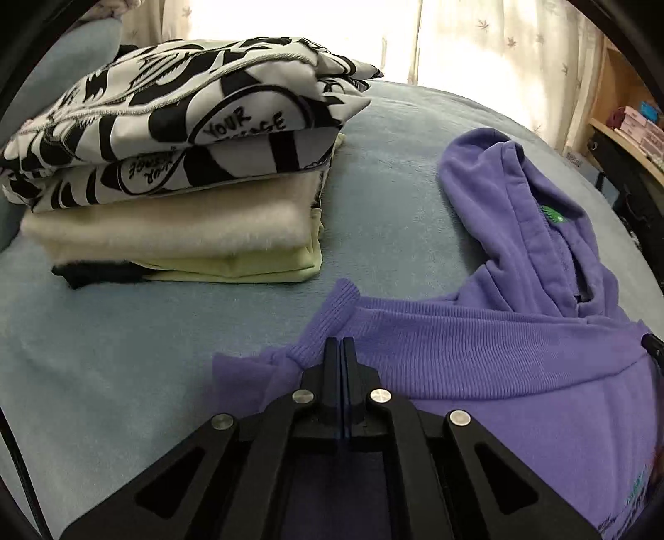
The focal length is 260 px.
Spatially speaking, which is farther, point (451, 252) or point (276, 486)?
point (451, 252)

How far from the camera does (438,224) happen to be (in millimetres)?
197

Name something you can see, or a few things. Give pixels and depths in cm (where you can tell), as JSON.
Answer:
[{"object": "wooden shelf", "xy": [628, 147]}, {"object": "purple hoodie", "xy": [519, 362], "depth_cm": 11.1}, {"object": "light blue bed cover", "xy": [125, 353], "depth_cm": 11.3}]

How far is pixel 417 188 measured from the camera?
0.230 metres

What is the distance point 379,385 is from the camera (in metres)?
0.085

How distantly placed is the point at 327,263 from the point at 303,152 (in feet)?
0.270

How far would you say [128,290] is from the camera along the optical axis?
14.2cm

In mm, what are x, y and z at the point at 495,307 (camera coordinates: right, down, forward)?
(104, 16, 138)

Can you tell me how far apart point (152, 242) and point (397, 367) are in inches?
5.88

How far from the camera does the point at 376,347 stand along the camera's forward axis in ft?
0.402

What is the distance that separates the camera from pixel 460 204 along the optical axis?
0.649 ft

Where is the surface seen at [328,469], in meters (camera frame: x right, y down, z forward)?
(-0.001, 0.078, 0.086)

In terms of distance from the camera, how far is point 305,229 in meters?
0.129

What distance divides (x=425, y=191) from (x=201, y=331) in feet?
0.732

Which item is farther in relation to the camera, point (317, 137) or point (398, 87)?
point (398, 87)

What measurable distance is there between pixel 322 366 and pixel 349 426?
1.13 inches

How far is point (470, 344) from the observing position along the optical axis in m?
0.120

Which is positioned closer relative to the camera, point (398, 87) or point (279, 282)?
point (279, 282)
